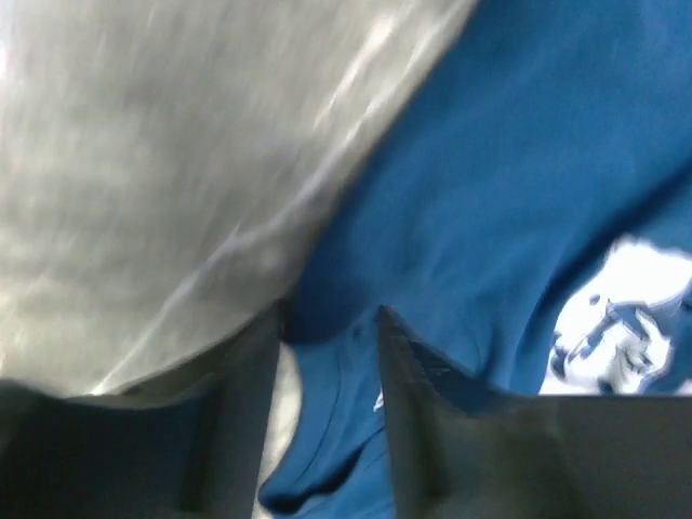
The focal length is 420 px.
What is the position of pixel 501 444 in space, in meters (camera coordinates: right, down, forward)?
(0.012, 0.014, 0.031)

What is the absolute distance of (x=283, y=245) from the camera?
0.445 ft

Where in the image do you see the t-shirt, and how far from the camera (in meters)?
[519, 162], 0.160 meters

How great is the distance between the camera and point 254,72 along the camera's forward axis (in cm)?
10.1

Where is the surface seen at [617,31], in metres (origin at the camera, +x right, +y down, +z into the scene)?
(0.089, -0.075, 0.137)

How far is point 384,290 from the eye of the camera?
6.61 inches

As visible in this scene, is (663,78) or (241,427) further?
(663,78)

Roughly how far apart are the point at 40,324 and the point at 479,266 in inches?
6.20

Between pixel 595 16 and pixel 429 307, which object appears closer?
pixel 595 16

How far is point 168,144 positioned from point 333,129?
1.73 inches

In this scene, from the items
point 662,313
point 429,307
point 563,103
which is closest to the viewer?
point 563,103

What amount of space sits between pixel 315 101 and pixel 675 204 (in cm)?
17.5

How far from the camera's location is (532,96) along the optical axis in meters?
0.143

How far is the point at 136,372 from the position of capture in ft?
0.460

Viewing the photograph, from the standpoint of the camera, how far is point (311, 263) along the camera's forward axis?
14.5 cm

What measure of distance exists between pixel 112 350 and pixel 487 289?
15.0 centimetres

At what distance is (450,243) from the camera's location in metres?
0.169

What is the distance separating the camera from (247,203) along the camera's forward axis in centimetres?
12.1
